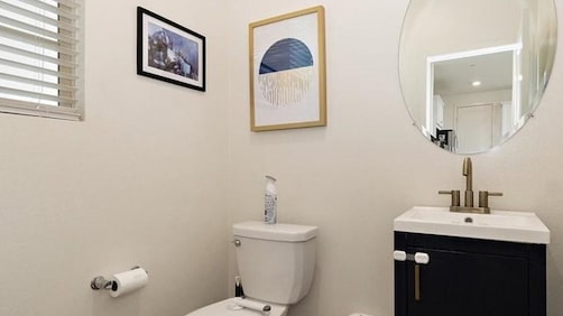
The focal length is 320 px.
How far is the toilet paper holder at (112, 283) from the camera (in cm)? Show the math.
Edges: (90, 282), (140, 268)
Physical span ~ 21.1 cm
Span in pixels = sqrt((140 - 90)**2 + (282 - 268)**2) = 52 px
Depth = focal length * physical span / span in pixels = 320 * 21.1 / 52 = 129.8 cm
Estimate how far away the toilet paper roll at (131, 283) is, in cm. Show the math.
Edges: (108, 291), (148, 277)
Physical span ~ 17.6 cm
Span in pixels = sqrt((148 - 108)**2 + (291 - 277)**2) = 42 px
Depth = focal length * physical span / span in pixels = 320 * 17.6 / 42 = 134.1 cm
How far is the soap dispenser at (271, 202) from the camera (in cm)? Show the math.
Edges: (271, 176), (270, 224)
Physical span ~ 25.9 cm
Span in pixels = sqrt((271 - 270)**2 + (224 - 176)**2) = 48 px
Depth = focal length * physical span / span in pixels = 320 * 25.9 / 48 = 172.7 cm
